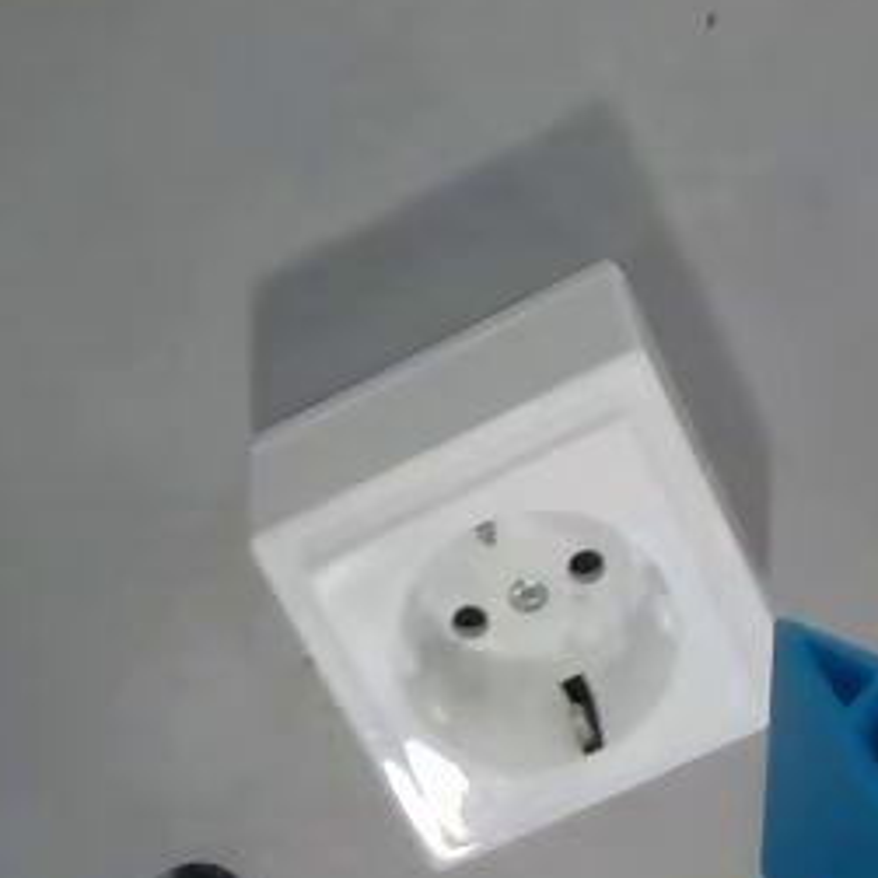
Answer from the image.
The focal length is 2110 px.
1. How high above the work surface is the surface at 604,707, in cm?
Measured up from the work surface, the surface at 604,707 is at 4.2 centimetres.
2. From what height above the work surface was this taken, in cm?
The lens's height over the work surface is 32.3 centimetres.
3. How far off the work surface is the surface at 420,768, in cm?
Relative to the work surface, the height of the surface at 420,768 is 4.6 centimetres.
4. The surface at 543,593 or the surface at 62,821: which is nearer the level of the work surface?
Of the surface at 543,593 and the surface at 62,821, the surface at 62,821 is lower.
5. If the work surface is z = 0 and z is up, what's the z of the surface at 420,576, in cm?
Measured up from the work surface, the surface at 420,576 is at 4.3 centimetres.
